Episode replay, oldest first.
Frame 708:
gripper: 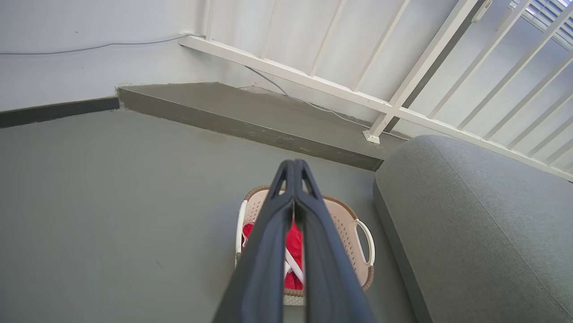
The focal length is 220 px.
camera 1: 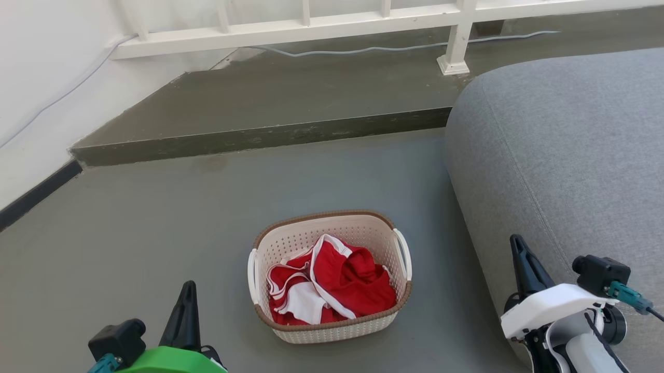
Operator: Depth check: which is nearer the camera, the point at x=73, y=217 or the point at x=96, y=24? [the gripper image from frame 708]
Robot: The point at x=73, y=217.
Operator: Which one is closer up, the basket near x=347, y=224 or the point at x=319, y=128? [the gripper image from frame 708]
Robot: The basket near x=347, y=224.
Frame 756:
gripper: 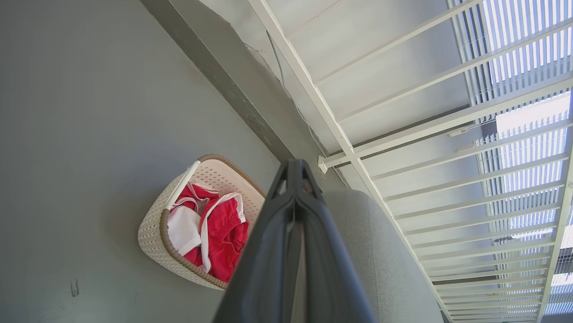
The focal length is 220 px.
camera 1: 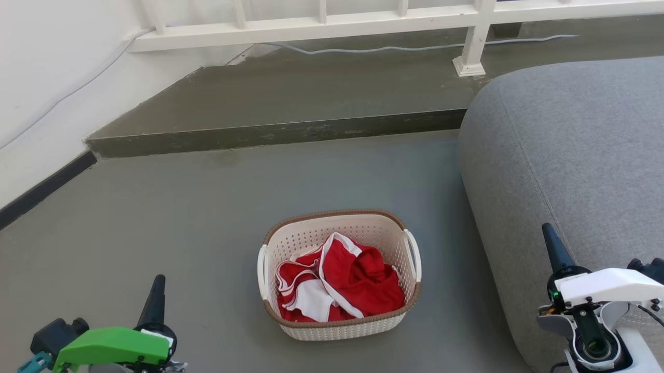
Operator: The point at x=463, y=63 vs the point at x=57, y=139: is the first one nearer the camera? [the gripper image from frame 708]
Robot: No.
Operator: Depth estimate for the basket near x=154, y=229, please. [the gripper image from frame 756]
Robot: Roughly 36.1 centimeters.
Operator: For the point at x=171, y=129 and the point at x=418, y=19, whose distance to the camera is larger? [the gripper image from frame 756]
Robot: The point at x=418, y=19.
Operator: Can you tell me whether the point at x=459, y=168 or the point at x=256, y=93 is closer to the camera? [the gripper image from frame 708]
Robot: The point at x=459, y=168.
